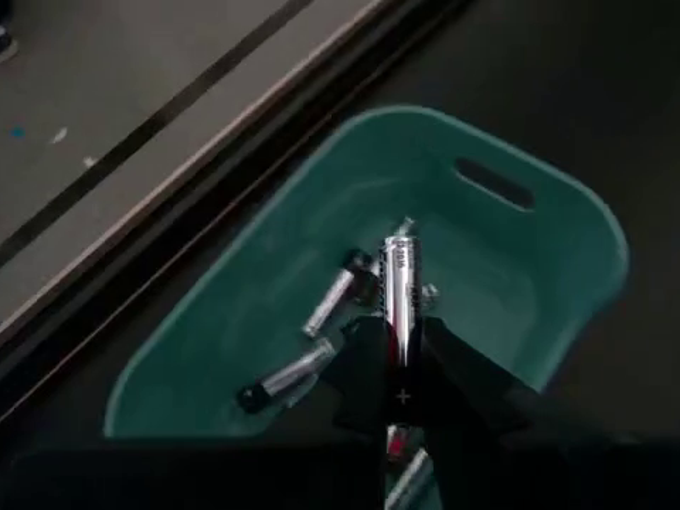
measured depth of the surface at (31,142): 1.467m
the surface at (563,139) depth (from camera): 0.213m
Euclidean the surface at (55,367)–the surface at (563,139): 0.260m
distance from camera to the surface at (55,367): 0.215m
